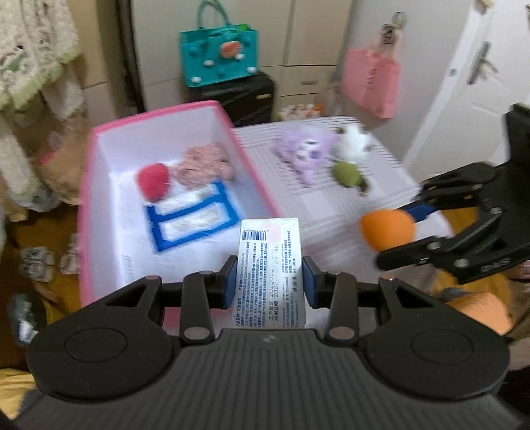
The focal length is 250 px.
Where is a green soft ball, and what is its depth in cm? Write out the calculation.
Pixel: (346, 173)
Endpoints: (343, 185), (351, 163)
Apparent size = sqrt((351 - 343)^2 + (185 - 163)^2) = 23 px
Real size: about 4.2 cm
Distance = focal length * real size / apparent size = 250 * 4.2 / 23 = 45.7 cm
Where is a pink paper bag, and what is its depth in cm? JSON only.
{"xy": [370, 76], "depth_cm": 95.5}
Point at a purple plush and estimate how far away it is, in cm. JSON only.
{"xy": [304, 145], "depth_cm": 42.3}
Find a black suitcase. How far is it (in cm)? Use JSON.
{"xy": [247, 99], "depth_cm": 94.3}
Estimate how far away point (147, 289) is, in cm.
8.5
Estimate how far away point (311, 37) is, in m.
1.032
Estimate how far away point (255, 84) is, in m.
0.926
